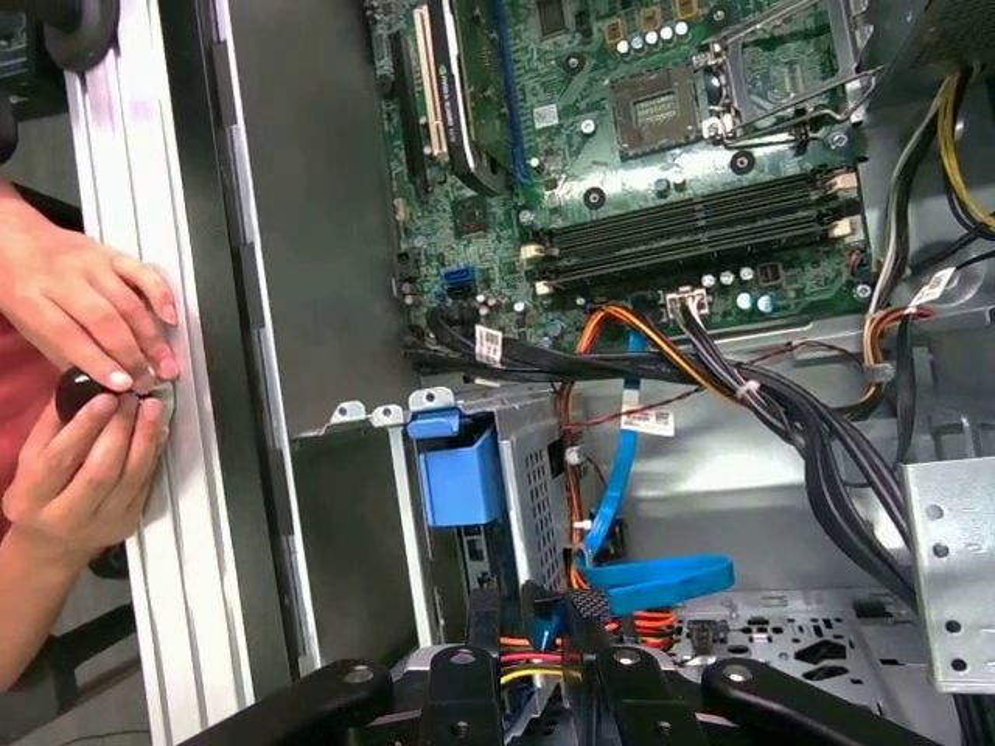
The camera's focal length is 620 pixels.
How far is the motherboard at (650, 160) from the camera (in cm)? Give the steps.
Actual size ≈ 25.1 cm
Edges: (392, 180), (859, 145)
Size in pixels = √((859 - 392)² + (180 - 145)²) = 468 px
Depth = focal length · actual size / size in pixels = 620 · 25.1 / 468 = 33.3 cm
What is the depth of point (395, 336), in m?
0.351
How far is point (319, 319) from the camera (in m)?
0.276
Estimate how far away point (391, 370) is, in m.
0.341
